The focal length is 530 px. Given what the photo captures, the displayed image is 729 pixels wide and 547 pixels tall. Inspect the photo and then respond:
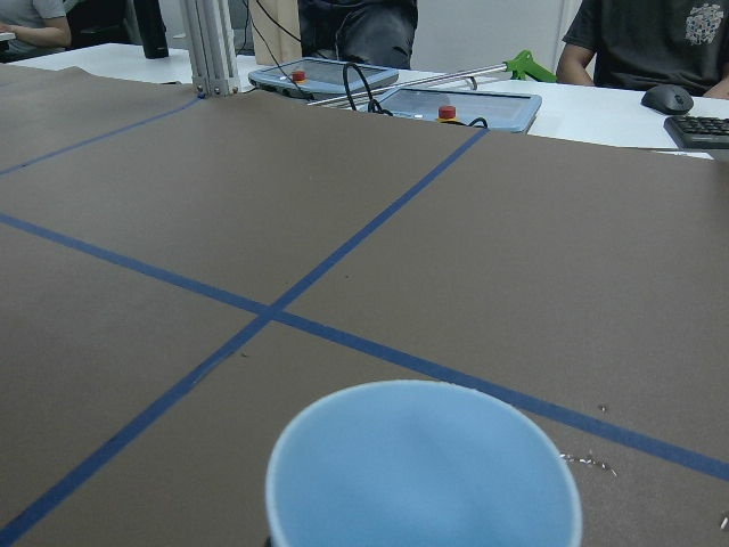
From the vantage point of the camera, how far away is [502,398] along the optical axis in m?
0.260

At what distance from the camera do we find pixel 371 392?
15.7cm

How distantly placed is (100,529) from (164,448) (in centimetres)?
4.1

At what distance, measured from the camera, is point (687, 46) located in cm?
135.4

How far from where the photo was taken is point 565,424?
246 millimetres

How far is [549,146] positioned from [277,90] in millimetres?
762

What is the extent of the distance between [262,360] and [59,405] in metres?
0.103

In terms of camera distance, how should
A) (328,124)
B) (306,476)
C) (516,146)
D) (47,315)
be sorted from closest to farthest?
(306,476)
(47,315)
(516,146)
(328,124)

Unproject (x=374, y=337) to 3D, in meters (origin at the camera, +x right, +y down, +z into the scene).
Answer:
(0.005, 0.038, 0.304)

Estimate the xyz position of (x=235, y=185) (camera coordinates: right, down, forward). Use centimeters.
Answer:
(-12.2, -8.2, 49.6)

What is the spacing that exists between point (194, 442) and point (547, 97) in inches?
41.15

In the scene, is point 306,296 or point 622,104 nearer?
point 306,296

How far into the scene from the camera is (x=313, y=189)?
0.481 meters

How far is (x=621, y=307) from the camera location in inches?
12.65

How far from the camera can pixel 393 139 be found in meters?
0.591

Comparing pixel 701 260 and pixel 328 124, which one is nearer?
pixel 701 260

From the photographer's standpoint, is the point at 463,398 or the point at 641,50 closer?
the point at 463,398

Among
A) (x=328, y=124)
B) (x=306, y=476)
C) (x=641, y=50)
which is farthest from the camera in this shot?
(x=641, y=50)

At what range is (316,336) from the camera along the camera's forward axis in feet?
1.005

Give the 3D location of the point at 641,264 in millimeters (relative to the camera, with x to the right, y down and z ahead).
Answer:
(191, -5, 362)

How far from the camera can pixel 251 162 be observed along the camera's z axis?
543 mm

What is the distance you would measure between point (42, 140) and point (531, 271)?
584 mm

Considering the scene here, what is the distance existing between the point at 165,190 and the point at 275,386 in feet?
0.950
